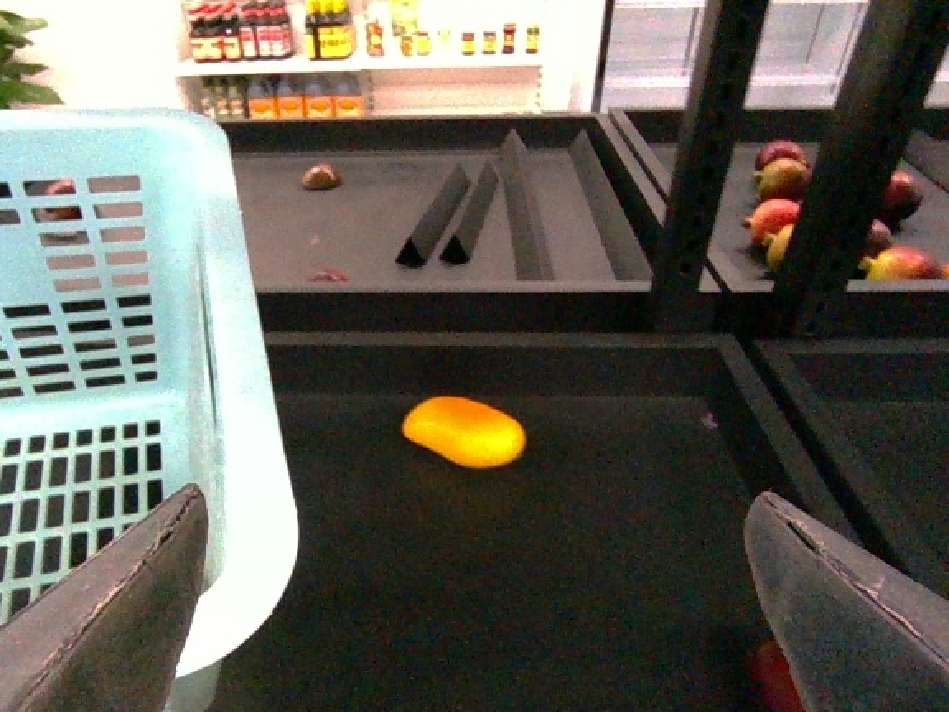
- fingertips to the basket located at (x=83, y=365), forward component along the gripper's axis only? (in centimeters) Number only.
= 28.2
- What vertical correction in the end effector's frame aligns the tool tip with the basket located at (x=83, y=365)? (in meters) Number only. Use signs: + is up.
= -0.137
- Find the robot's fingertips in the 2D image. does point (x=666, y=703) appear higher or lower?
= lower
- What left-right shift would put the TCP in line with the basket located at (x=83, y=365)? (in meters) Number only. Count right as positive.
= -0.224
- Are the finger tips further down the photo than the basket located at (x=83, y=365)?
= yes
